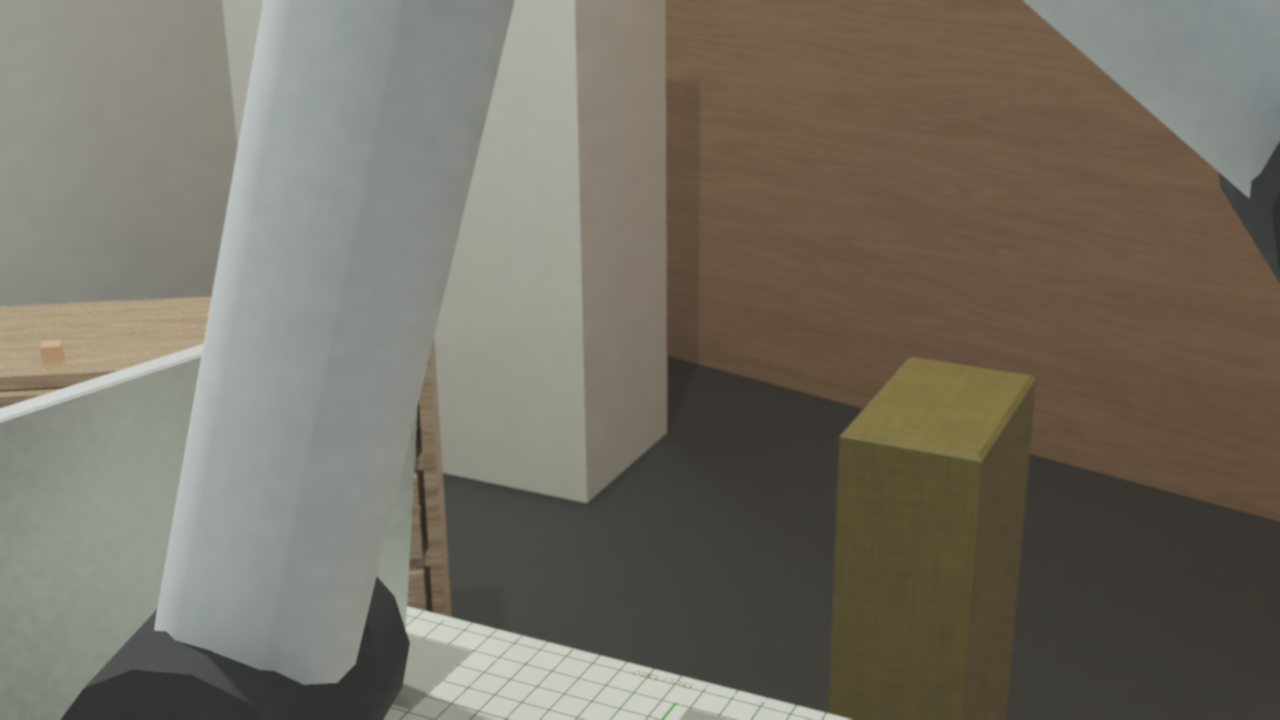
Point <902, 381> vs point <684, 619>: is the first one farther from the camera?
A) No
B) Yes
A) No
Please report the distance between the lens and point <896, 315>.
A) 3.0 m
B) 1.1 m
C) 4.9 m
D) 1.8 m
A) 3.0 m
Check if point <373, 381> is closer to camera than point <1190, 549>.
A) No
B) Yes
B) Yes
does point <107, 565> exceed 0.5 m in distance from the camera
A) No
B) Yes
B) Yes
depth of point <562, 123>
A) 2.5 m
B) 1.5 m
A) 2.5 m
